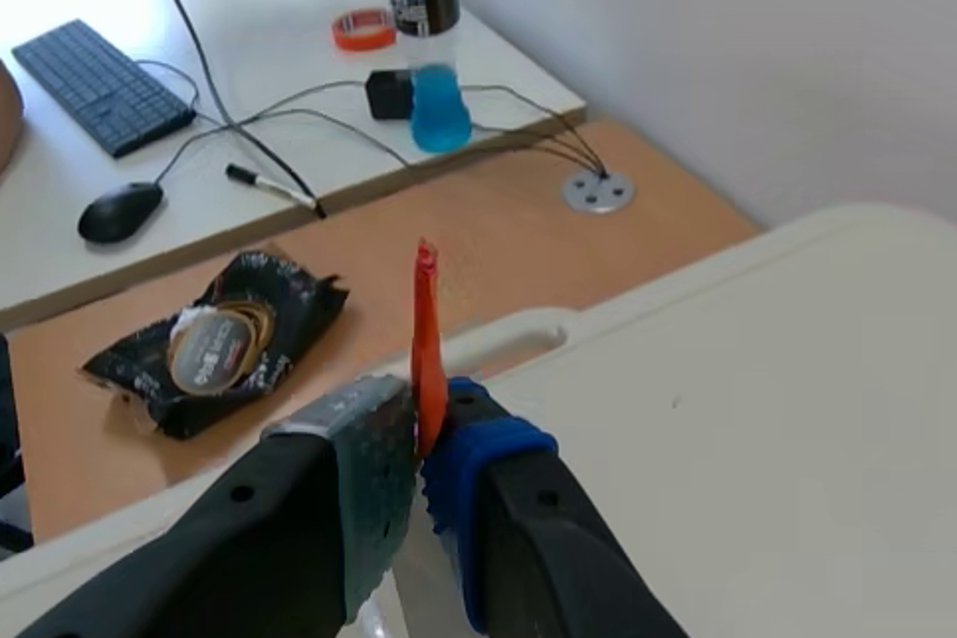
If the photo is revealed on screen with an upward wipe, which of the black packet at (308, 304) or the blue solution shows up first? the black packet
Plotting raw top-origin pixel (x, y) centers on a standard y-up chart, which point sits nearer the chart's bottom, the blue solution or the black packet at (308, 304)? the blue solution
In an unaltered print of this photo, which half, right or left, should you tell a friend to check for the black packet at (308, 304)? left
